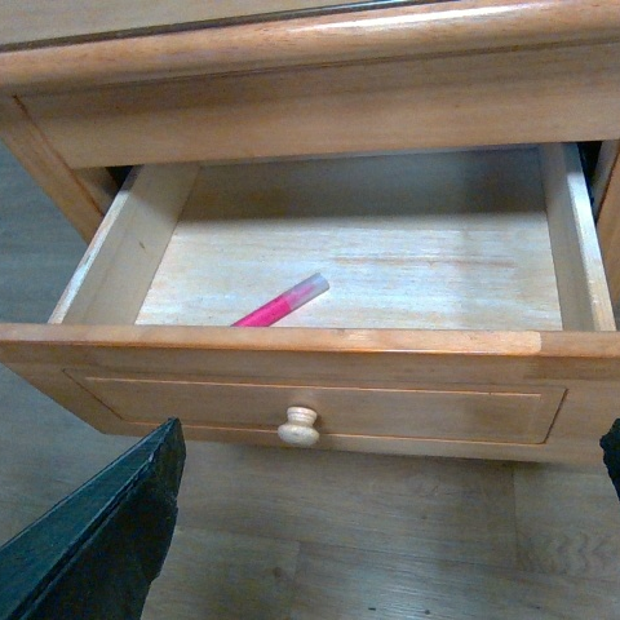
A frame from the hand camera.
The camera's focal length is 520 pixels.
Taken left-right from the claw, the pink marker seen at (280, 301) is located 0.06 m left.
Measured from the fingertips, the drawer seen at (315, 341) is 0.15 m away.
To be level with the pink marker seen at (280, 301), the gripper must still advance 0.26 m.
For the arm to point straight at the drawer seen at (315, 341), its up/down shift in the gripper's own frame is 0.06 m down.
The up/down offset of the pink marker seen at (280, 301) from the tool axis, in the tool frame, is 0.11 m down.
